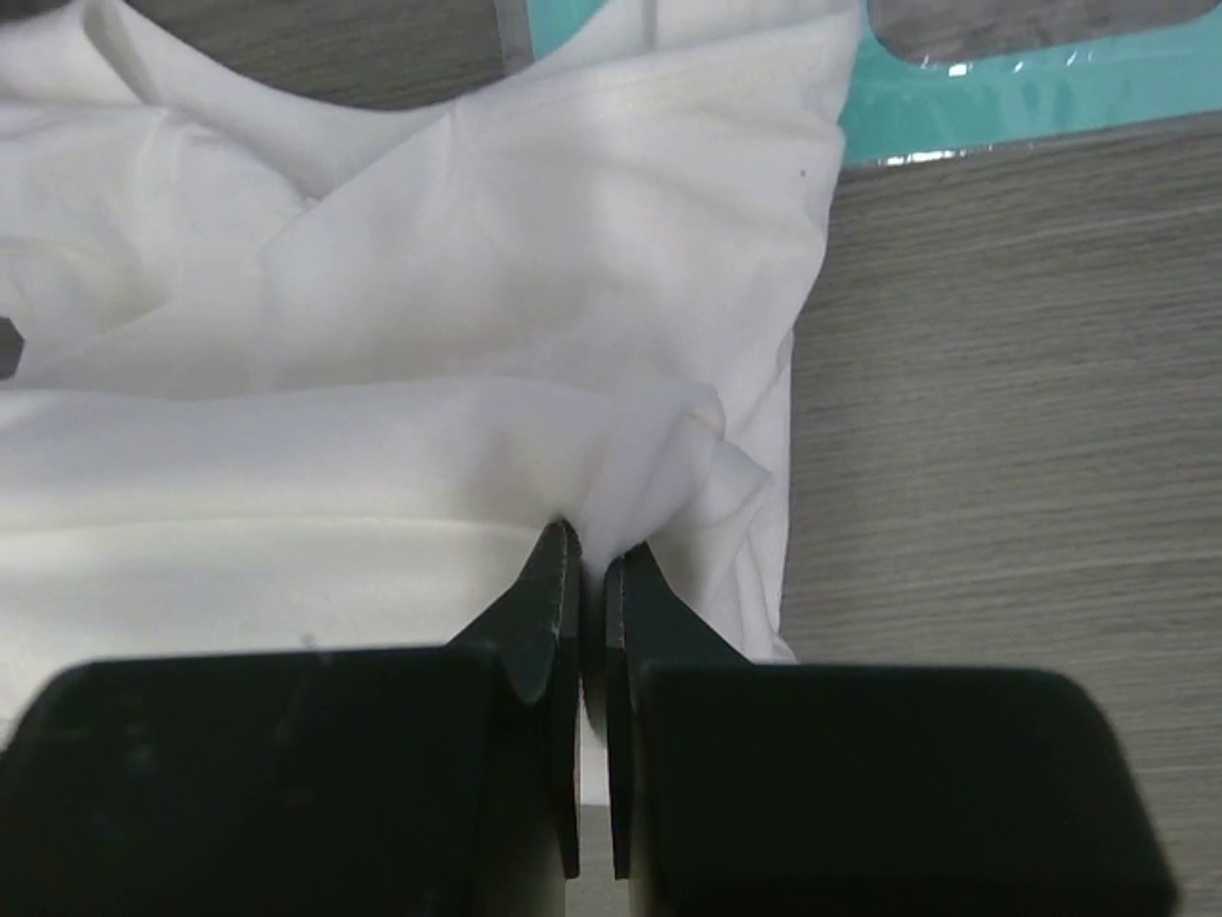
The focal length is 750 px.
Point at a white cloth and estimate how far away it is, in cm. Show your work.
Position in the image: (340, 344)
Edges: (23, 359), (789, 359)
Span in pixels = 789 - 23 = 766 px
Actual span ≈ 20.3 cm
Depth = focal length · actual span / span in pixels = 750 · 20.3 / 766 = 19.9 cm
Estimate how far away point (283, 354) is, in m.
0.195
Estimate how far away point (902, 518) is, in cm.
20.6
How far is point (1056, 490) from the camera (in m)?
0.199
